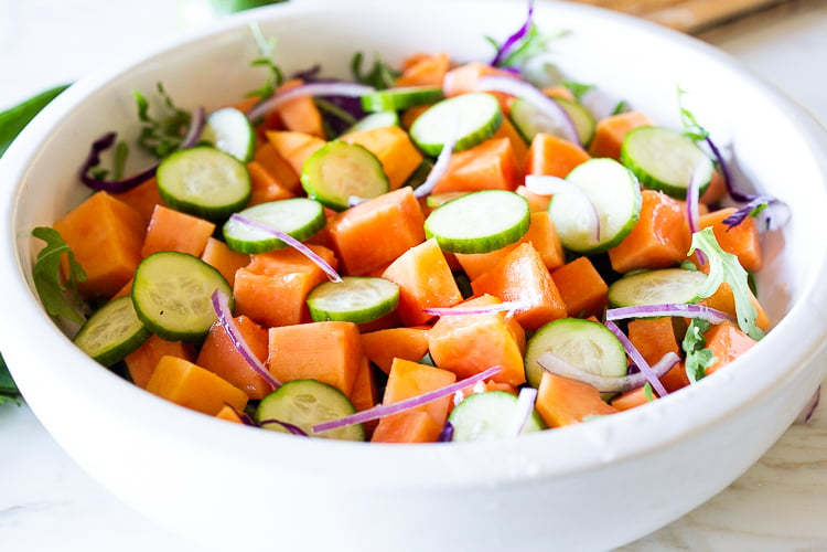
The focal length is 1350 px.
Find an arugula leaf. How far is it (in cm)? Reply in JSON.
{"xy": [730, 276], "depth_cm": 39.5}
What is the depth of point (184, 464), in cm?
32.4
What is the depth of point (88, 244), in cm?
42.6
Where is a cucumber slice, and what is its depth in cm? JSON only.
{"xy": [479, 221], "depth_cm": 40.7}
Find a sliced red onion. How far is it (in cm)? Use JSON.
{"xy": [405, 404], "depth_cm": 36.4}
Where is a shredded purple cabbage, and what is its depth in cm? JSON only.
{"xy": [139, 176], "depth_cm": 46.2}
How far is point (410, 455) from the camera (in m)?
0.32
